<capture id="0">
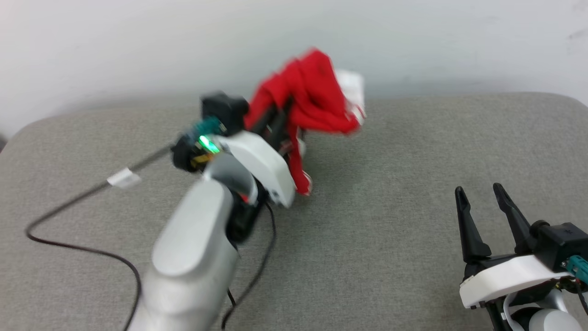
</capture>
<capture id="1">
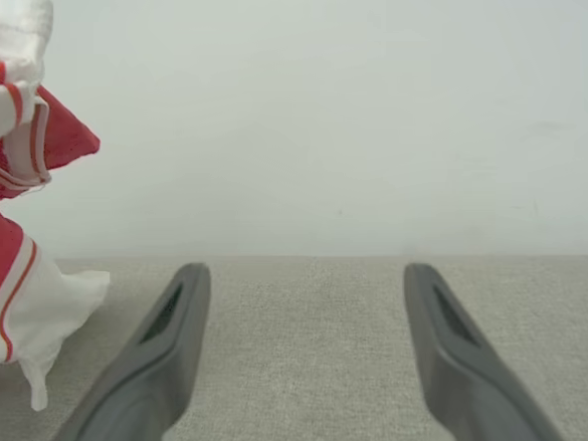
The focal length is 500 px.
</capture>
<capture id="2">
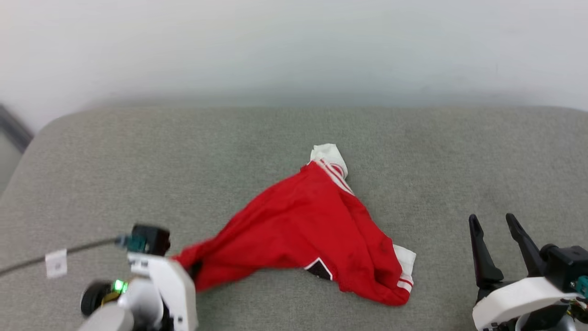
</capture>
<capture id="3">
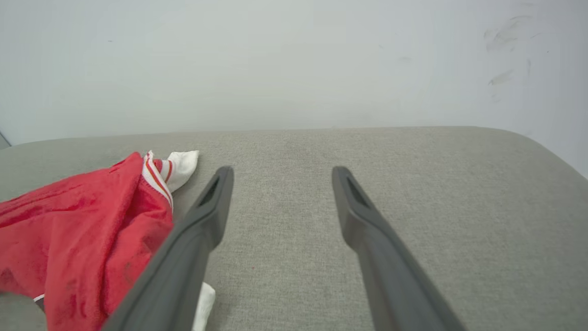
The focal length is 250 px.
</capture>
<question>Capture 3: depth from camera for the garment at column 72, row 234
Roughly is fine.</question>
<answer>21 cm.</answer>
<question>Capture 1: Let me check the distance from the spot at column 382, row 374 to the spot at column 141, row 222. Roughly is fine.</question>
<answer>45 cm.</answer>
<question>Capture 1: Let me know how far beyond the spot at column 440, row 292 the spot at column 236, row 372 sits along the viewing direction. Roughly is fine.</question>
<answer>23 cm.</answer>
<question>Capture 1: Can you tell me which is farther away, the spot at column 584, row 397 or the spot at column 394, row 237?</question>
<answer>The spot at column 394, row 237.</answer>
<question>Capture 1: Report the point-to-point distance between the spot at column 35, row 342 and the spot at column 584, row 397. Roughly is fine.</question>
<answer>33 cm.</answer>
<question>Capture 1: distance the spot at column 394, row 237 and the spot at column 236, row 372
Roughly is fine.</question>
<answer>36 cm.</answer>
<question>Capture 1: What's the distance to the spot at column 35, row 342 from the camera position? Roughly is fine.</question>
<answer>30 cm.</answer>
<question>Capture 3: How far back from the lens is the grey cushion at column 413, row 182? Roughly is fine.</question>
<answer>31 cm.</answer>
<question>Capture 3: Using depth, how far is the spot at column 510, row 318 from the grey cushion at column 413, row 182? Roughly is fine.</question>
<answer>16 cm.</answer>
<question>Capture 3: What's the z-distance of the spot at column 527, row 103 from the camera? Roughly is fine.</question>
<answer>58 cm.</answer>
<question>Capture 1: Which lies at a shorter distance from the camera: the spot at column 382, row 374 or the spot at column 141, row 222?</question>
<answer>The spot at column 382, row 374.</answer>
